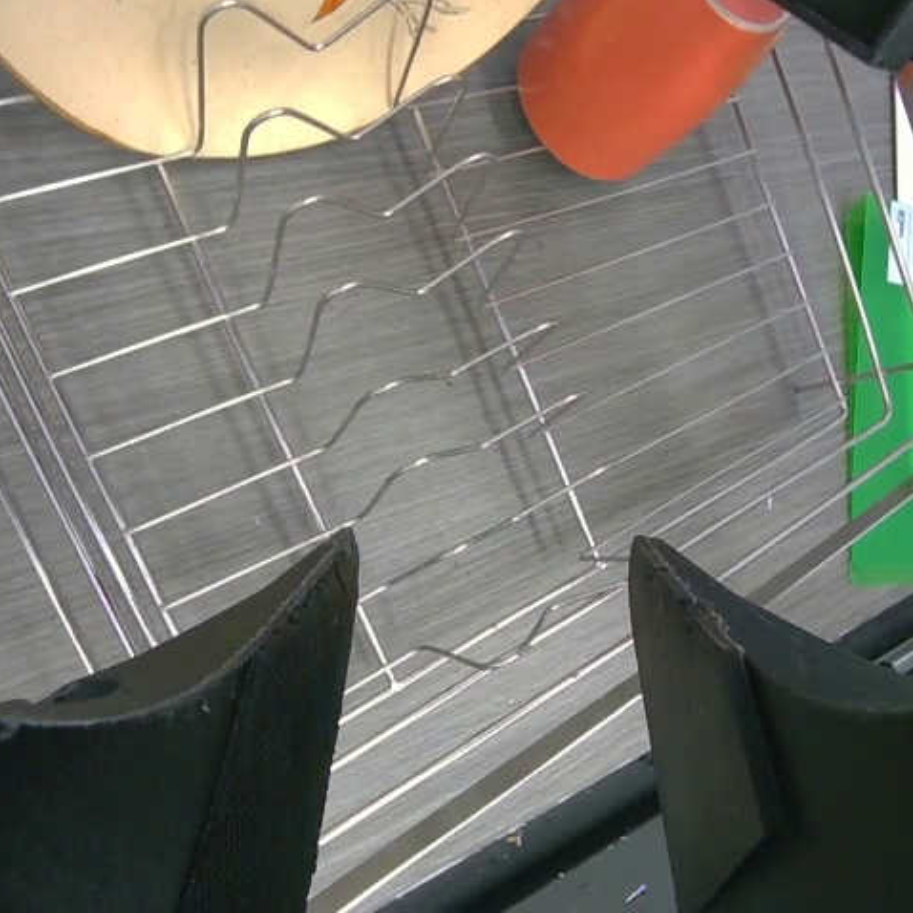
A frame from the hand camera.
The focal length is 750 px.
- Is the glossy orange mug @ (623, 73) leftwards compared to the claw?
= No.
- Approach-axis distance from fingertips to the glossy orange mug @ (623, 73), please. In mm, please.
= 223
